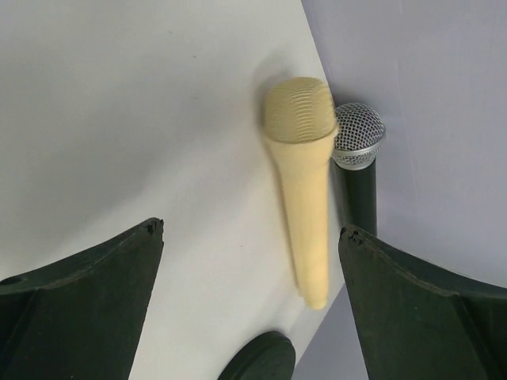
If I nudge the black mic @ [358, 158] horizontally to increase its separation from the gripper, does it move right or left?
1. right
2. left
1
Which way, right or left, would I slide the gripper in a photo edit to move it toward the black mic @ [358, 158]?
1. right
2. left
1
